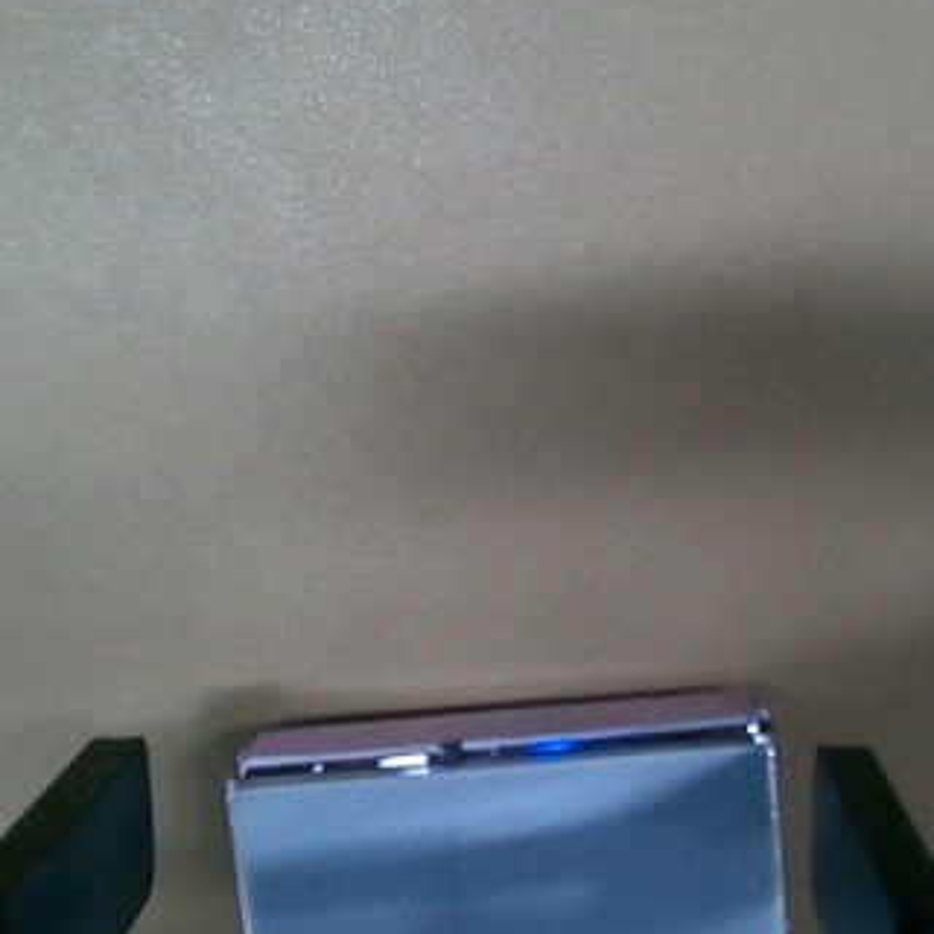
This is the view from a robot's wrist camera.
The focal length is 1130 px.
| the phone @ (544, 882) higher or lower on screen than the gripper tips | Lower |
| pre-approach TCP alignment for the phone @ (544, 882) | Right by 0.8 centimetres; down by 0.8 centimetres |
